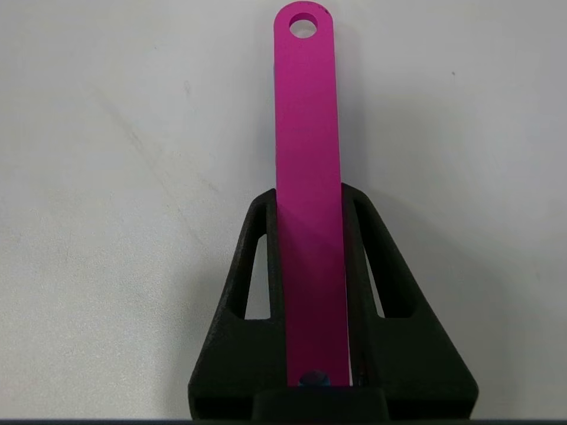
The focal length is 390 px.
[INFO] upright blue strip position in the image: Can't see any upright blue strip
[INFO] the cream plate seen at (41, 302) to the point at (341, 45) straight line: No cream plate visible
